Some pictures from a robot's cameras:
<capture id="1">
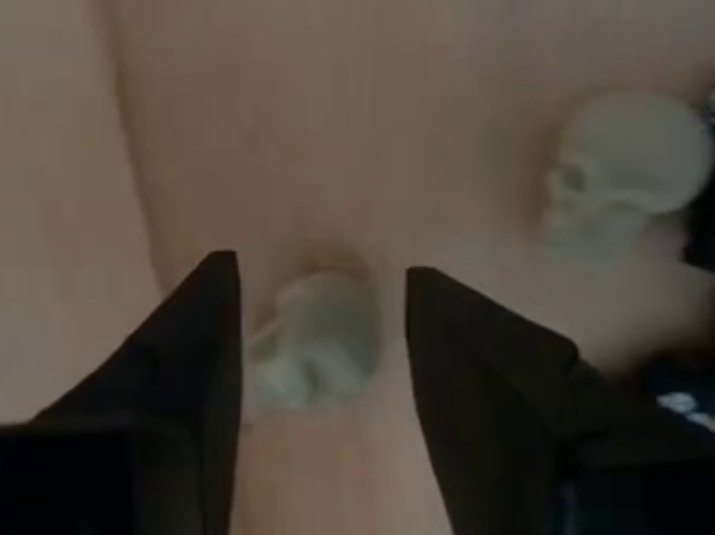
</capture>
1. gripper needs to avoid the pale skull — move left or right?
Left
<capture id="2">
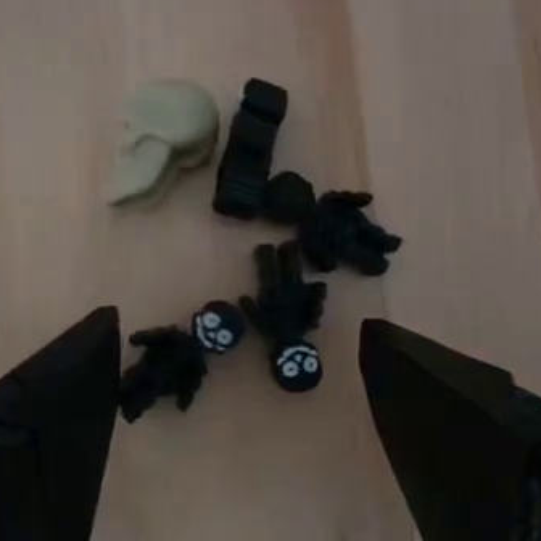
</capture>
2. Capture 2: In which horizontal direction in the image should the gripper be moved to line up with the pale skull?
Left
